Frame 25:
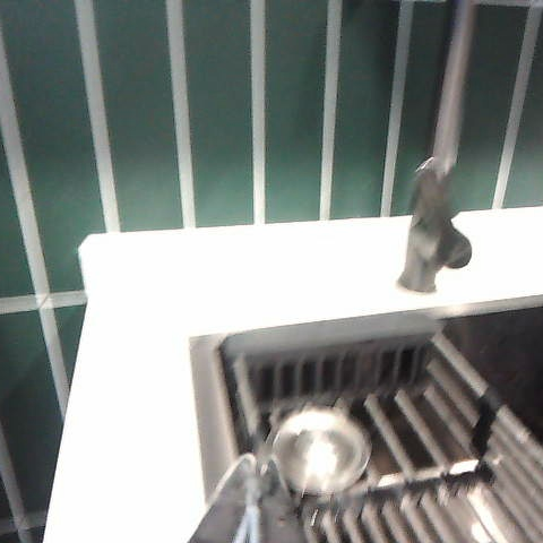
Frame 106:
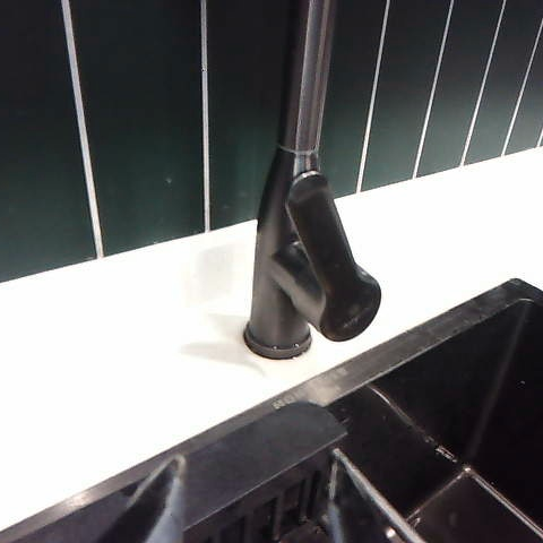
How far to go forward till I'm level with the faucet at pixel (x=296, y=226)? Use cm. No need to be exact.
15 cm
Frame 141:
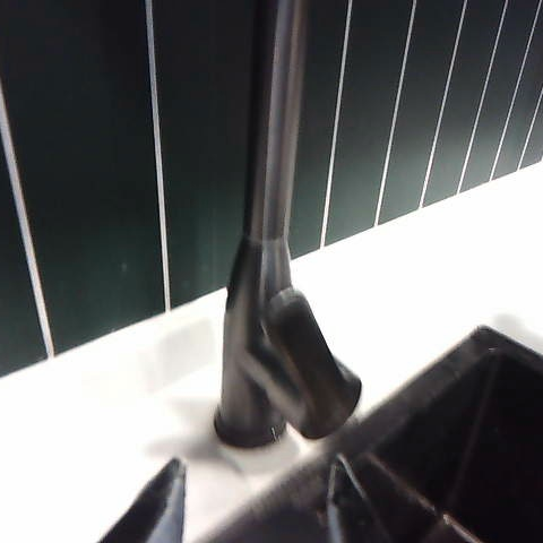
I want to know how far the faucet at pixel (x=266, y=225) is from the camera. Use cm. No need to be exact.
26 cm
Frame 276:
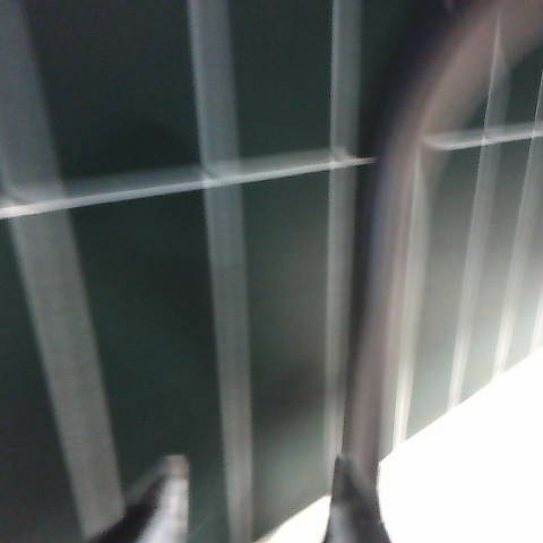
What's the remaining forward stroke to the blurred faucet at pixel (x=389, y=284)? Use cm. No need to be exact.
11 cm
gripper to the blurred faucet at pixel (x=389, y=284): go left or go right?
right
